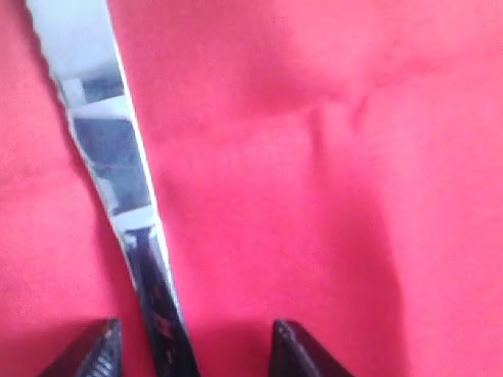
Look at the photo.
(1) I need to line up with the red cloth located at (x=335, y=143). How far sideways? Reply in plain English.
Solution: About 32 millimeters right.
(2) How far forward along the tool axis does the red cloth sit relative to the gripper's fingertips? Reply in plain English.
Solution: Approx. 20 millimeters.
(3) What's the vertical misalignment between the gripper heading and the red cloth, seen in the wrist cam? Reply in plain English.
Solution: 47 millimeters up.
